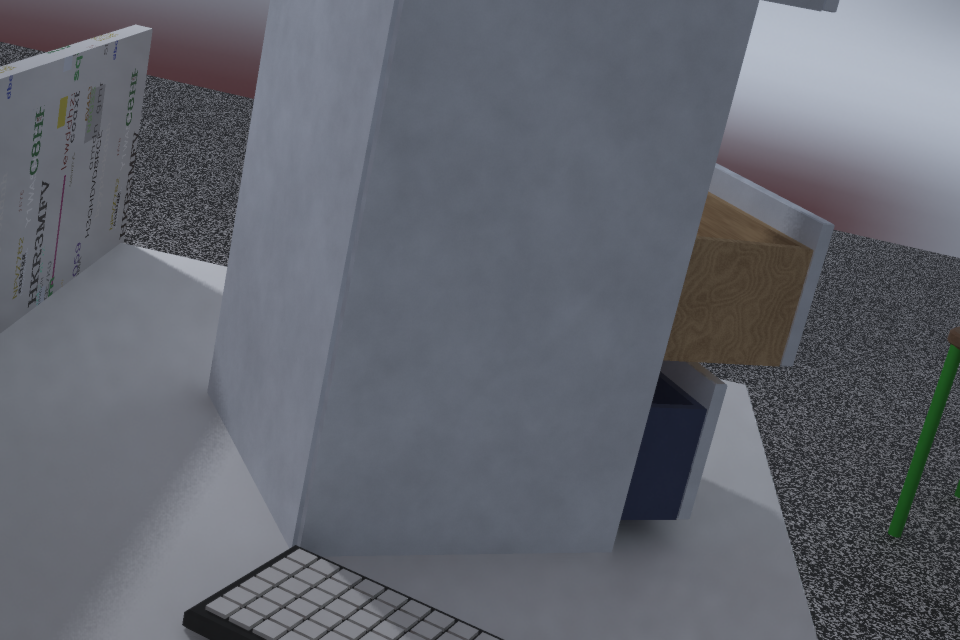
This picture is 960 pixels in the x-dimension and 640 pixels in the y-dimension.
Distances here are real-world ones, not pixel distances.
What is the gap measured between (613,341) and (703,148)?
0.529 feet

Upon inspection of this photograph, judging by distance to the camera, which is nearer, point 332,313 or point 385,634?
point 385,634

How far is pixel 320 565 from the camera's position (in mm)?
1005

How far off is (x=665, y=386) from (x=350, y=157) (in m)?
0.387

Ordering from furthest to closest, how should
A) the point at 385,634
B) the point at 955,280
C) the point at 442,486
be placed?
1. the point at 955,280
2. the point at 442,486
3. the point at 385,634

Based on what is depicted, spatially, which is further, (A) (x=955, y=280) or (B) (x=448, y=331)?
(A) (x=955, y=280)

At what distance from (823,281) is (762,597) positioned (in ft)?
13.088

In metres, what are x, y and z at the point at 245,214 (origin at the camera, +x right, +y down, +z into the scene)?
(-0.202, -0.091, 1.214)

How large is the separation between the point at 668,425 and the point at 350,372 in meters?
0.301

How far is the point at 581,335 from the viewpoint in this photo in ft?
3.506

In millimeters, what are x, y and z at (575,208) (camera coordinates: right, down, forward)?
(69, -81, 1025)

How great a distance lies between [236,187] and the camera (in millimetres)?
4523

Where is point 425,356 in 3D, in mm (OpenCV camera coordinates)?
(-40, 26, 1023)

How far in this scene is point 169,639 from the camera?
909 millimetres

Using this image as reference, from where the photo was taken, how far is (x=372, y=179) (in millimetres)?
955

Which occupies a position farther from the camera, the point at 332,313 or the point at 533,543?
the point at 533,543

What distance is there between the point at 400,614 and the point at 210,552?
15.7 centimetres

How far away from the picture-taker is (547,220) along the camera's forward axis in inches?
40.16

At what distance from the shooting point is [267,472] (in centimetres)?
111.4

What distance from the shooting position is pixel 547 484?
3.638ft

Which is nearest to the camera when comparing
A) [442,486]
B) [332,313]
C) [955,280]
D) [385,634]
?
[385,634]

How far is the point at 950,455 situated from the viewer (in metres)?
3.531

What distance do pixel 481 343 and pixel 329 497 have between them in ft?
0.522
